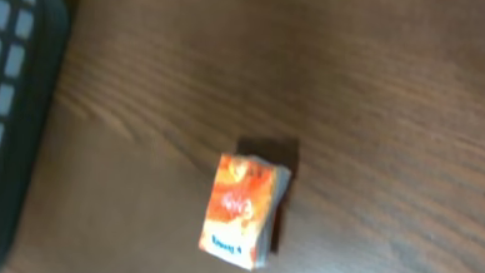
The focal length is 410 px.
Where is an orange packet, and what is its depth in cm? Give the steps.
Position in the image: (250, 184)
Endpoints: (227, 260), (257, 158)
Size in pixels = sqrt((257 - 227)^2 + (260 - 158)^2) = 106 px
Physical size: about 7.5 cm
Depth = focal length * physical size / size in pixels = 410 * 7.5 / 106 = 29.0 cm
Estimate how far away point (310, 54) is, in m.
0.30
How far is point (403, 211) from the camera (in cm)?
27.2
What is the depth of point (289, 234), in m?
0.30
